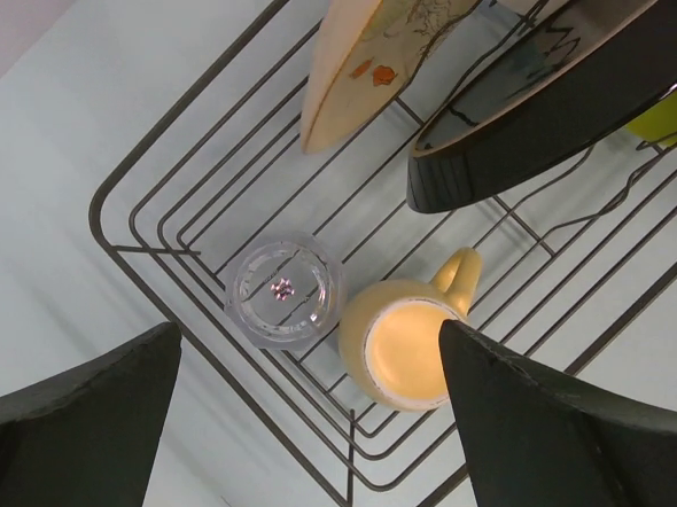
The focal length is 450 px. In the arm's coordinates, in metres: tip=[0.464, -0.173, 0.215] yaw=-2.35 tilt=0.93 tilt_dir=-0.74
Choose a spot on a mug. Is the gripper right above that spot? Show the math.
Mug: pixel (393, 320)
Where the gripper would land: (319, 315)
Gap right in the picture ≈ 0.037 m
Gap up in the picture ≈ -0.002 m
Picture right, in the arm's axes = (cos(yaw), sin(yaw)) = (cos(-2.35), sin(-2.35)) = (-0.703, -0.711)
Picture up, in the arm's axes = (-sin(yaw), cos(yaw)) = (0.711, -0.703)
Move = gap right · picture right + gap up · picture up = 0.037 · (-0.703, -0.711) + (-0.002) · (0.711, -0.703) = (-0.027, -0.025) m
Goal = tip + move = (0.464, -0.173) + (-0.027, -0.025) = (0.437, -0.198) m
Length of the move = √((-0.027)² + (-0.025)²) = 0.037 m
Lined up (within 0.02 m)? 0.037 ≥ 0.02, so no
